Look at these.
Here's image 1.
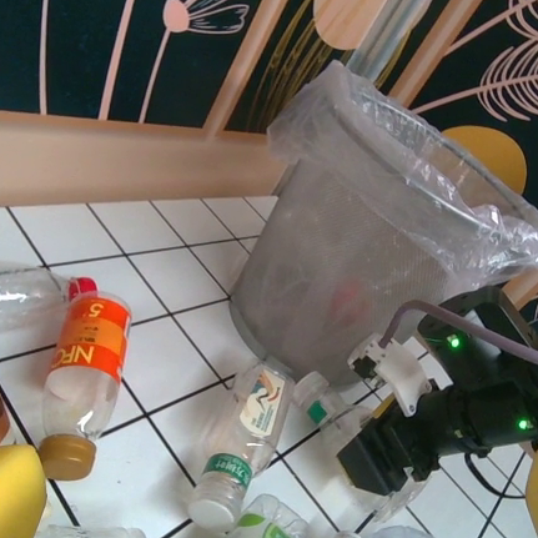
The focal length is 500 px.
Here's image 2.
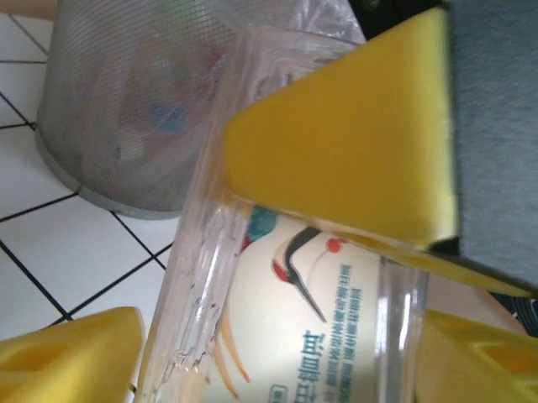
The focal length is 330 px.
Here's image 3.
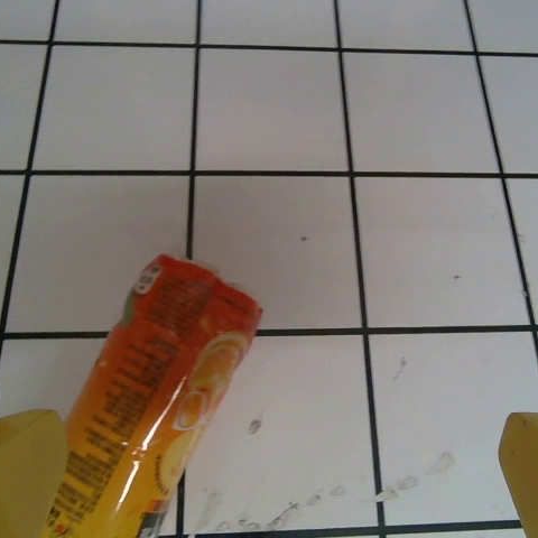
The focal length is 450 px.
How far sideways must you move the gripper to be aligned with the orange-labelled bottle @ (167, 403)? left: 4.6 cm
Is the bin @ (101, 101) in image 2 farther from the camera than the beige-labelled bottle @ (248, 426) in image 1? no
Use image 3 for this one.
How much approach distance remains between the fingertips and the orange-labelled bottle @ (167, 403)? roughly 6.6 cm
